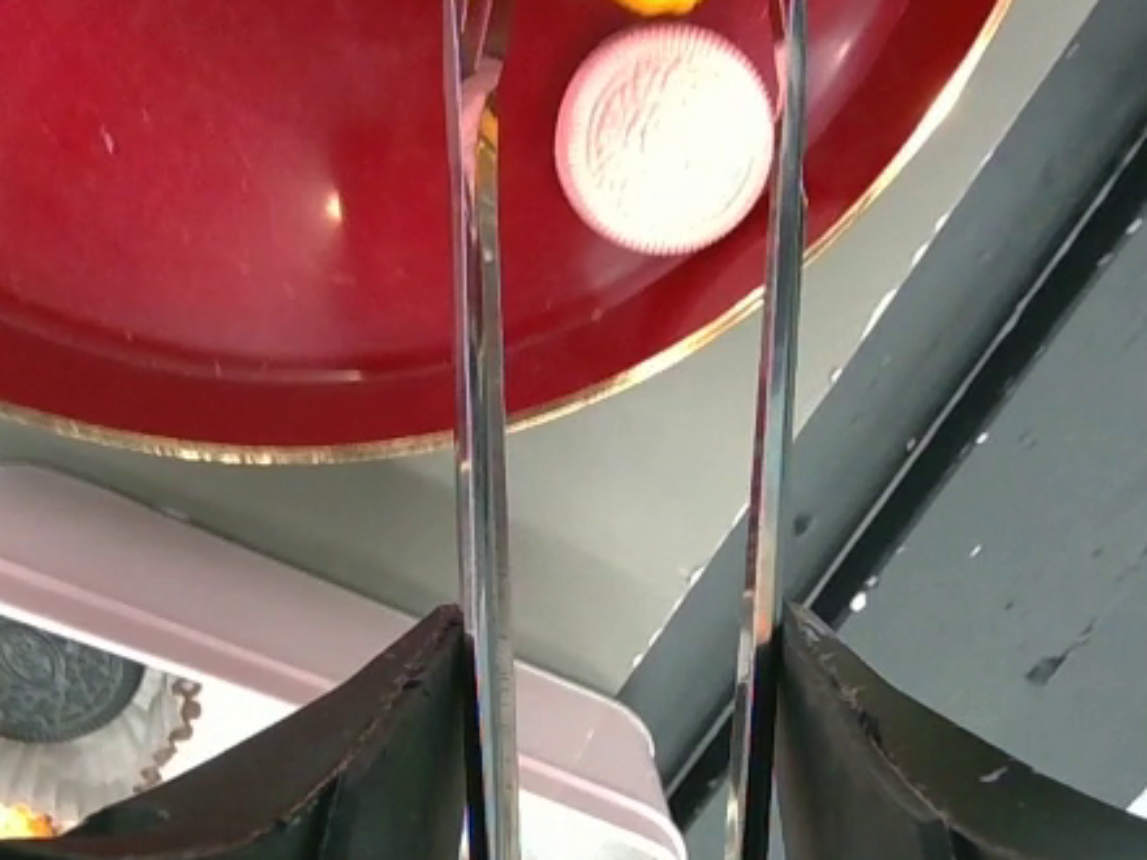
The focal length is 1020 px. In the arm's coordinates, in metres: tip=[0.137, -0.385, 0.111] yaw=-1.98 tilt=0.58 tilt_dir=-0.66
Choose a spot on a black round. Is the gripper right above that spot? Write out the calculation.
Black round: at (22, 681)
Spot straight below the gripper: (558, 454)
Offset right in the picture ≈ -0.121 m
Offset up in the picture ≈ -0.040 m
Picture right, in the arm's axes = (cos(yaw), sin(yaw)) = (cos(-1.98), sin(-1.98)) = (-0.398, -0.917)
Picture up, in the arm's axes = (-sin(yaw), cos(yaw)) = (0.917, -0.398)
Move = offset right × picture right + offset up × picture up = -0.121 × (-0.398, -0.917) + (-0.040) × (0.917, -0.398) = (0.011, 0.127) m
New position = tip + move = (0.137, -0.385) + (0.011, 0.127) = (0.148, -0.258) m
Length of the move = √(0.011² + 0.127²) = 0.127 m
Lined up (within 0.02 m)? 0.127 ≥ 0.02, so no
